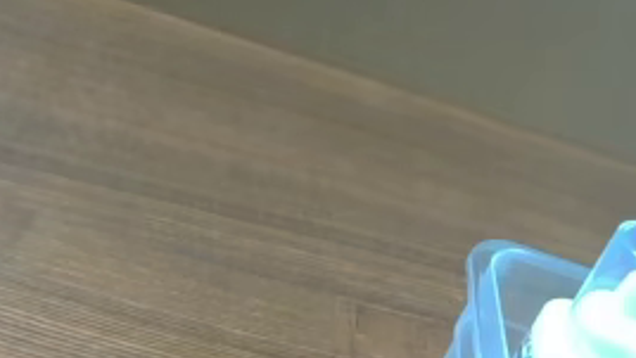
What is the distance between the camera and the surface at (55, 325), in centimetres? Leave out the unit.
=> 31.5
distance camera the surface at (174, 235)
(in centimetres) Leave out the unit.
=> 38.6
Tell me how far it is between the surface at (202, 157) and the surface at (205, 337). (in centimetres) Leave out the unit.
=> 14.2
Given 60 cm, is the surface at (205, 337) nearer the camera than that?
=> yes
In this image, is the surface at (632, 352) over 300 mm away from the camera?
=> no
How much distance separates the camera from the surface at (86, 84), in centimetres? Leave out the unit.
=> 47.5
